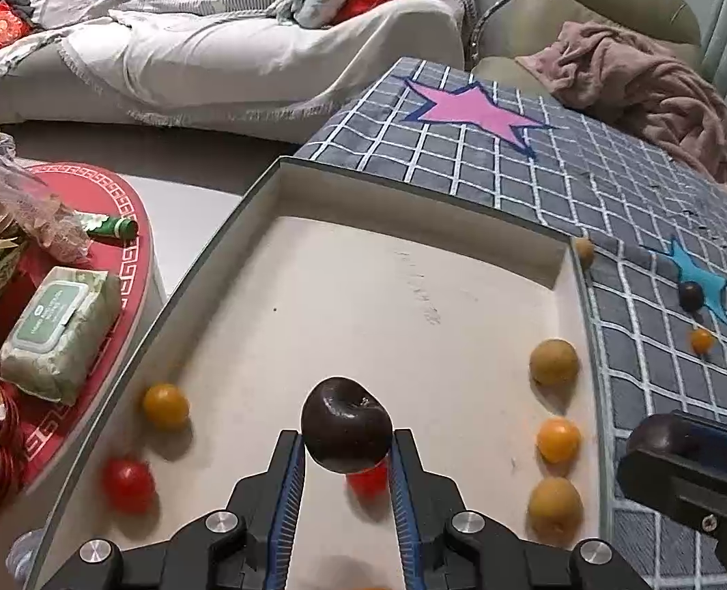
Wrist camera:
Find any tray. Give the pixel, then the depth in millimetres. [410, 303], 242 mm
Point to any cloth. [649, 194]
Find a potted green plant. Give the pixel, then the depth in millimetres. I can't tell, because I don't see any potted green plant.
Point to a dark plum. [347, 425]
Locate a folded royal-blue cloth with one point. No folded royal-blue cloth in view, so I can't say.
